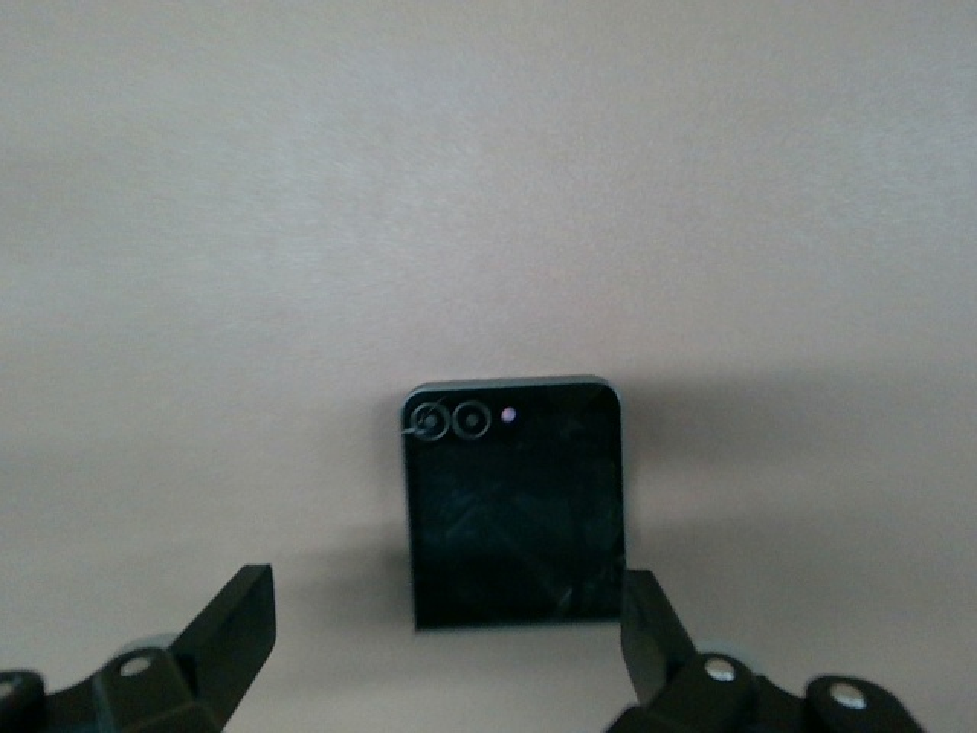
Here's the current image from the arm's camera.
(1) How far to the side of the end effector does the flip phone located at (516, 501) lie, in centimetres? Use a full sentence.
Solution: Centering the tool tip on the flip phone located at (516, 501) calls for a sideways translation of 1.9 centimetres right.
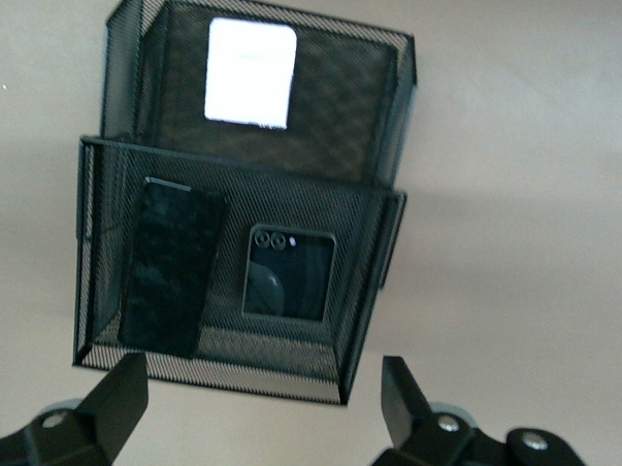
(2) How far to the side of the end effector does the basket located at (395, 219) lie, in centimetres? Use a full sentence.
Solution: Centering the tool tip on the basket located at (395, 219) calls for a sideways translation of 9.6 centimetres right.
